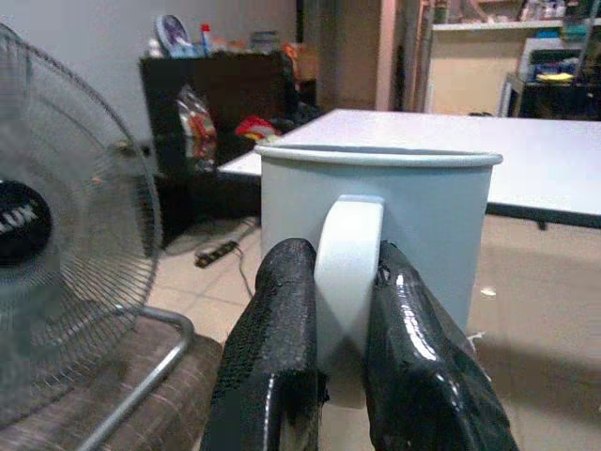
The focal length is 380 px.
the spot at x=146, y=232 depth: 513 mm
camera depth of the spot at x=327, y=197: 102 mm
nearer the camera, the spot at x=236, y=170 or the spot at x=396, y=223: the spot at x=396, y=223
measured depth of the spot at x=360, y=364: 77 mm
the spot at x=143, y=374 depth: 538 mm
